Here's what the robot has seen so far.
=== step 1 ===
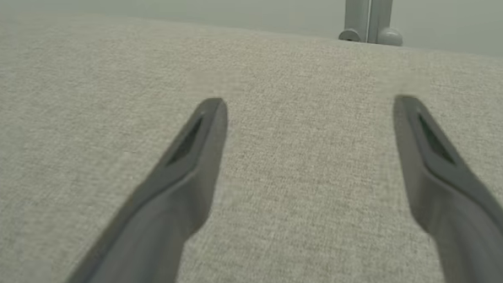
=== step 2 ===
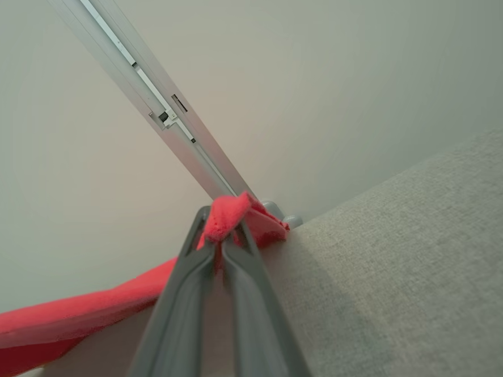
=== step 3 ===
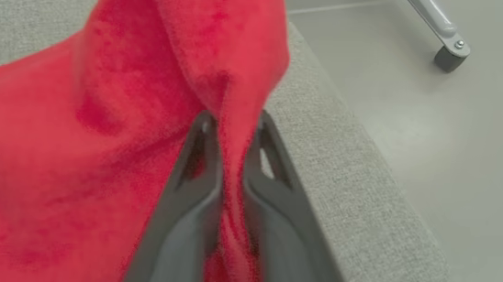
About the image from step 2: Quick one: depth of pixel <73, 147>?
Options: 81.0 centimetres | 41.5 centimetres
41.5 centimetres
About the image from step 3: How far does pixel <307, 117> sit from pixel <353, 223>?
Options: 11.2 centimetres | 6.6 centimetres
6.6 centimetres
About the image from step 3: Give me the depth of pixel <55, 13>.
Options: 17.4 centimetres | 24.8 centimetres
24.8 centimetres
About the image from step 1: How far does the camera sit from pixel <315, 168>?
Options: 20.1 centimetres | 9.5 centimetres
20.1 centimetres
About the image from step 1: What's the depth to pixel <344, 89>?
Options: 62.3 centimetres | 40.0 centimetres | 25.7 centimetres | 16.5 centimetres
25.7 centimetres
